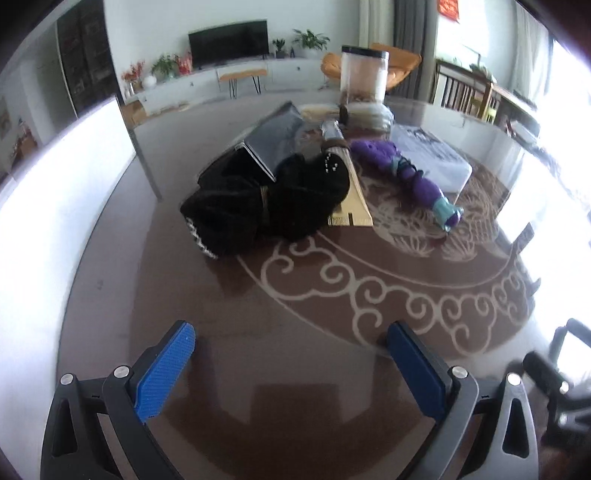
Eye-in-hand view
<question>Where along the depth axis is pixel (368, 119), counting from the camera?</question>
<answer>~0.265 m</answer>
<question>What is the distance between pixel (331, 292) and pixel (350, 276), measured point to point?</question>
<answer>~0.017 m</answer>
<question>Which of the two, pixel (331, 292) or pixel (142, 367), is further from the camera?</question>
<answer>pixel (331, 292)</answer>
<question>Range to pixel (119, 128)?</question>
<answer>~0.198 m</answer>
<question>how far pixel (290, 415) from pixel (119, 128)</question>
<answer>~0.332 m</answer>
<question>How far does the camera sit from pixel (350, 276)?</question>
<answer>~0.137 m</answer>
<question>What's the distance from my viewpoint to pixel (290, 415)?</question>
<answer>~0.086 m</answer>
